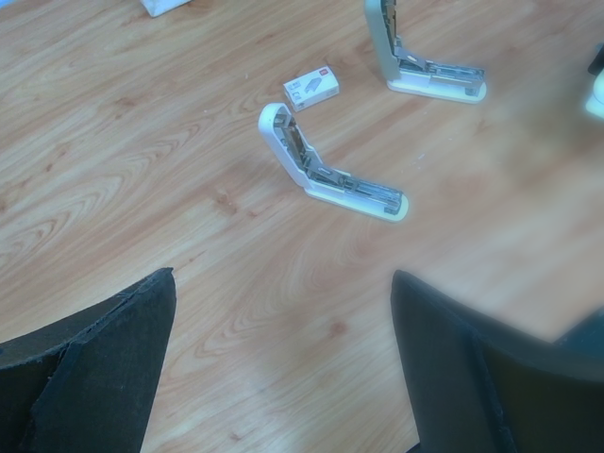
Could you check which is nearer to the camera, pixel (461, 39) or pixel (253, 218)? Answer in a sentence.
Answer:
Pixel (253, 218) sits closer.
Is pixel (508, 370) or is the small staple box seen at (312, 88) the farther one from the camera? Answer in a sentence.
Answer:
That's the small staple box seen at (312, 88).
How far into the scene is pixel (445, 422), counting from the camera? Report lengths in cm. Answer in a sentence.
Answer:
It's about 10.0 cm away.
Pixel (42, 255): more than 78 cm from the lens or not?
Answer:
no
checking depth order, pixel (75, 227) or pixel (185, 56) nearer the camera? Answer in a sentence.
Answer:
That's pixel (75, 227).
